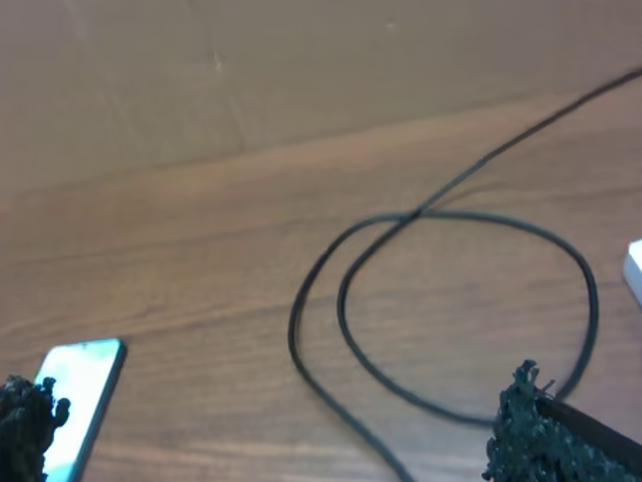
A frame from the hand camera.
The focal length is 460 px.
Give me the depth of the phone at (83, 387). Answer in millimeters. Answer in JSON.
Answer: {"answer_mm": 341}
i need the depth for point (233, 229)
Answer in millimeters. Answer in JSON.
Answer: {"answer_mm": 465}
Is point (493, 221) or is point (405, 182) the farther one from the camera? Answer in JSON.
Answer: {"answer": "point (405, 182)"}
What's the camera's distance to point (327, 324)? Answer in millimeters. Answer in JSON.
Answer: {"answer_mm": 348}
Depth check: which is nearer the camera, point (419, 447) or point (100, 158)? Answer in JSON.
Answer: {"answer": "point (419, 447)"}
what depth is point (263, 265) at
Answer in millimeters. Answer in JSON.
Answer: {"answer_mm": 414}
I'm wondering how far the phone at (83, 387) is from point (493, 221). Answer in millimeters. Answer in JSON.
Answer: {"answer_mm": 353}
